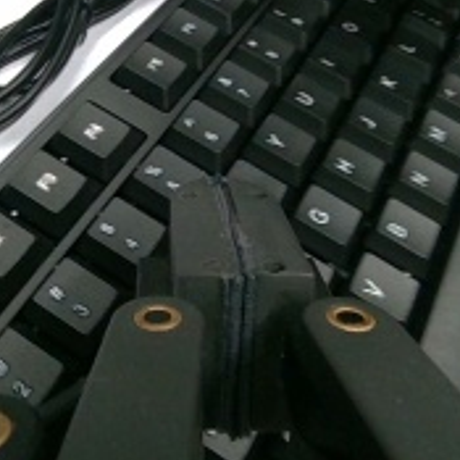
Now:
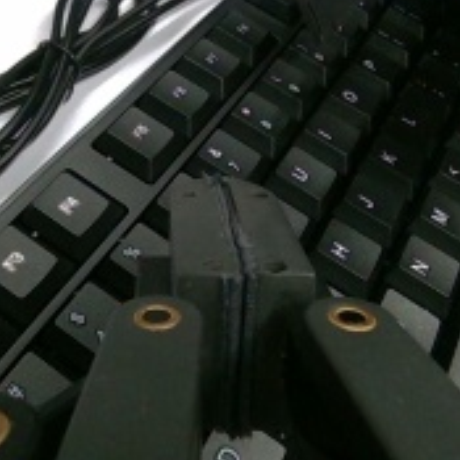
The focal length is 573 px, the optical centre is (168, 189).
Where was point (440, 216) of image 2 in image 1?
[438, 134]
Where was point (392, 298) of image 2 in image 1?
[394, 206]
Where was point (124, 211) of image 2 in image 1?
[144, 136]
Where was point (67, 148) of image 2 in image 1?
[87, 82]
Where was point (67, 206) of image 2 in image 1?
[91, 132]
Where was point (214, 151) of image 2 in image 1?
[224, 80]
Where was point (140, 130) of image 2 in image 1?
[155, 63]
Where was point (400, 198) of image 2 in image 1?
[400, 119]
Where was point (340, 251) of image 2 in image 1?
[345, 166]
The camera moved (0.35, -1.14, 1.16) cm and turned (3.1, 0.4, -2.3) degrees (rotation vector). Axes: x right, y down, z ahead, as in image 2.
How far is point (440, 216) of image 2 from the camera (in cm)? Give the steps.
Match in image 1: (438, 134)
Lens distortion: small
Corrected for the turn = (438, 134) rotated by (-3.1, -0.4, 2.3) degrees = (434, 176)
Shift in y = 176 - 216 = -40 px
Pixels from centre = 176 - 189 = -13 px
Depth = (focal length · move down - pixels from centre · move ahead) / shift = (573 · (-1.14) - (-13) · 1.16) / (-40) = (-653.22 - (-15.08)) / (-40) = -638.14 / (-40) = 16.0 cm
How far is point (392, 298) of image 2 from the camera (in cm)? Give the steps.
Match in image 1: (394, 206)
Lens distortion: small
Corrected for the turn = (394, 206) rotated by (-3.1, -0.4, 2.3) degrees = (389, 246)
Shift in y = 246 - 298 = -52 px
Pixels from centre = 246 - 189 = 57 px
Depth = (focal length · move down - pixels from centre · move ahead) / shift = (573 · (-1.14) - 57 · 1.16) / (-52) = (-653.22 - 66.12) / (-52) = -719.34 / (-52) = 13.8 cm
